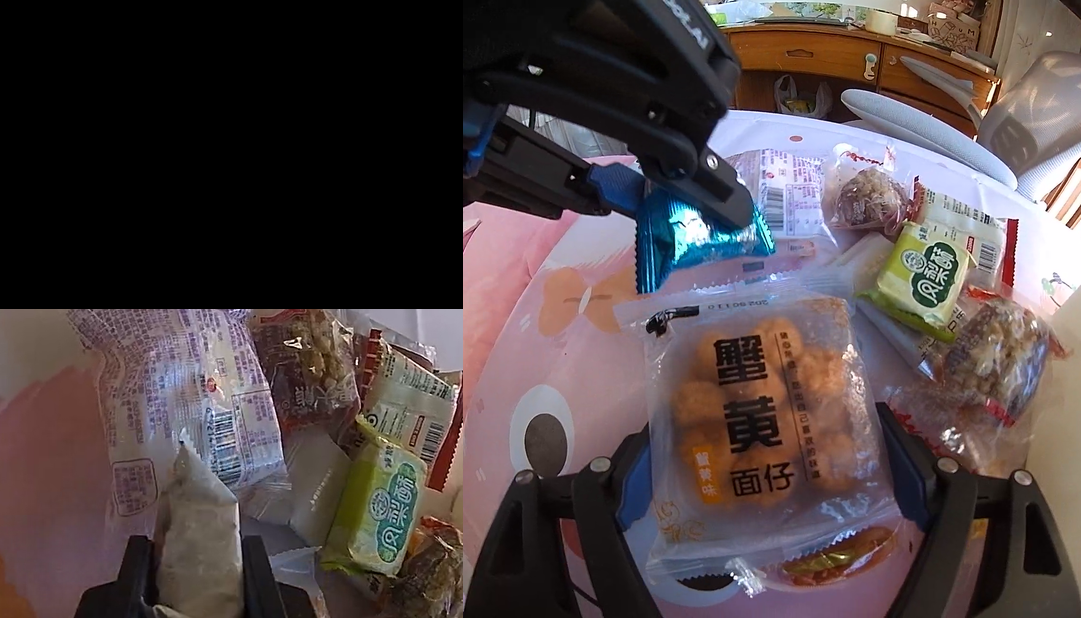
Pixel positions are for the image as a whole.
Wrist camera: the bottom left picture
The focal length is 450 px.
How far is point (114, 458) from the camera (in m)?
0.145
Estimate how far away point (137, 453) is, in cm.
14.3
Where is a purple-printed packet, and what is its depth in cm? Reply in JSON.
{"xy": [183, 396], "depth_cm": 14.5}
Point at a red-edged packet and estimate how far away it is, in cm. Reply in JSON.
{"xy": [416, 403], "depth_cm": 20.7}
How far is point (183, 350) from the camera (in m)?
0.146
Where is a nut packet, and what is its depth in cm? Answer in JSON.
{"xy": [299, 366], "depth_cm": 18.6}
